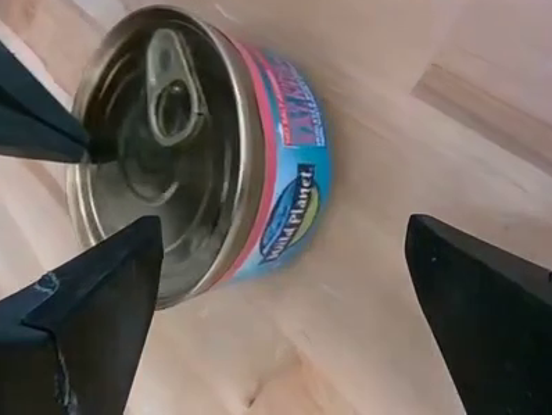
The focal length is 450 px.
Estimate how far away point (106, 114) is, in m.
0.156
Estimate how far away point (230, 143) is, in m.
0.117
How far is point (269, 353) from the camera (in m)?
0.156
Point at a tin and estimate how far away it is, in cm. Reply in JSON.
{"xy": [196, 110], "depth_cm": 12.7}
